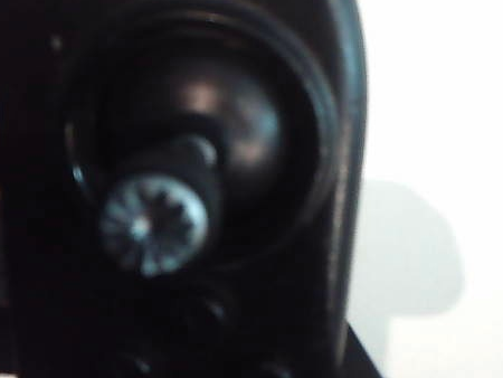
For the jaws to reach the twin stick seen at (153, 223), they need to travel 0 centimetres left, 4 centimetres up and 2 centimetres back.
